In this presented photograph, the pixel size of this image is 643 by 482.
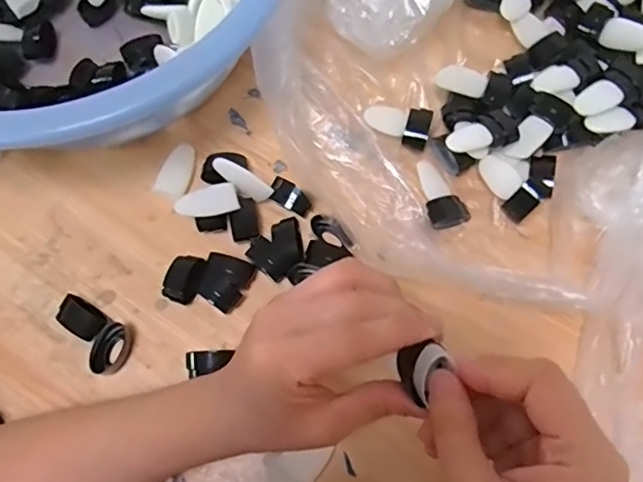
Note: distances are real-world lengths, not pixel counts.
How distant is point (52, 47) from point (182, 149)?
0.156 meters

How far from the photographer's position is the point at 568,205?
1.270ft

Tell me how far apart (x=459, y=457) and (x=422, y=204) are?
8.00 inches

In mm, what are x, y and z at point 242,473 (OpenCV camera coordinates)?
(-49, 146, 344)

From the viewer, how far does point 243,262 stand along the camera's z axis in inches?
15.17

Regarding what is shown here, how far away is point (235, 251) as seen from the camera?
38.6 centimetres

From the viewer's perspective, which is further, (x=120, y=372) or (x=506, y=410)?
(x=120, y=372)

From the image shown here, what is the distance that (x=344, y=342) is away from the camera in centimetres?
24.3

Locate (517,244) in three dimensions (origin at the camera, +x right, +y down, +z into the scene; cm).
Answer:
(14.0, 0.2, 39.1)

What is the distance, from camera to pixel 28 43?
0.448 m

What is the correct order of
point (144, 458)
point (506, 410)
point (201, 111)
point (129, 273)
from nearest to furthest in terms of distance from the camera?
point (506, 410) → point (144, 458) → point (129, 273) → point (201, 111)

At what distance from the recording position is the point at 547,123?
395 millimetres

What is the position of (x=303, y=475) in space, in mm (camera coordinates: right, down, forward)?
(-11, 145, 340)

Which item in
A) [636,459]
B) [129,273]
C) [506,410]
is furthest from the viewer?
[129,273]

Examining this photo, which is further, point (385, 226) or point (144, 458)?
point (385, 226)

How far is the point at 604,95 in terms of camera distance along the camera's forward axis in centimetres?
39.1

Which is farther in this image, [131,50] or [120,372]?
[131,50]

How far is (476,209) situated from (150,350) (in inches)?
9.81

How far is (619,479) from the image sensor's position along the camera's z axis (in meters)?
0.216

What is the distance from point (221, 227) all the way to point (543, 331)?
232 mm

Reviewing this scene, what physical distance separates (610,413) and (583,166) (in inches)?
6.60

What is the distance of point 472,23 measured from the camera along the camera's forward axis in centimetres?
45.6

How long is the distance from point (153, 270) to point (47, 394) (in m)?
0.107
